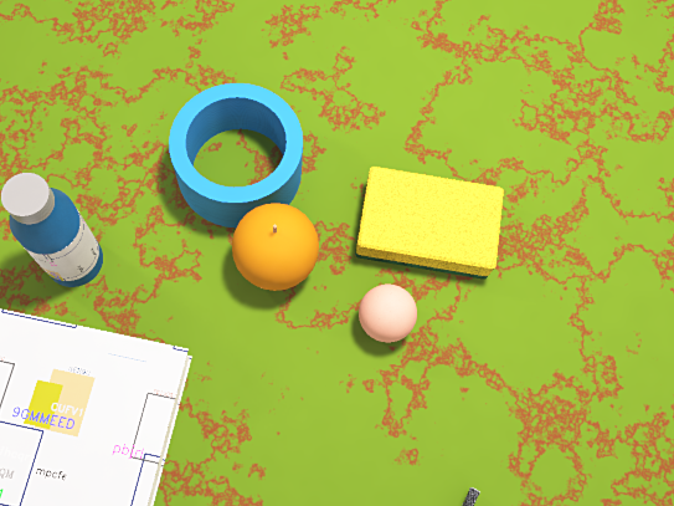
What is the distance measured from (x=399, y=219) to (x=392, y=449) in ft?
0.561

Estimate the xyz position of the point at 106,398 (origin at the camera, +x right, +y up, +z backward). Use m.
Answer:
(-0.162, -0.102, -0.528)

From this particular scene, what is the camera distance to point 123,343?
0.543 metres

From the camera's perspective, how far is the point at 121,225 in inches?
23.64

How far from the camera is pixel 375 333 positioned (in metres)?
0.554

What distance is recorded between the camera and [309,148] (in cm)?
63.5

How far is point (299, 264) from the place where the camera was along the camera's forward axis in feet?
1.798

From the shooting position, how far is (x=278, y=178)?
1.872 feet

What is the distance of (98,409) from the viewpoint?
1.724 feet

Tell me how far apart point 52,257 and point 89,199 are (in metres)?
0.098

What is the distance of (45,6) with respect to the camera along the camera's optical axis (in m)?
0.668

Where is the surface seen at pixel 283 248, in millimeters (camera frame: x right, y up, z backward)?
(-38, 3, -541)
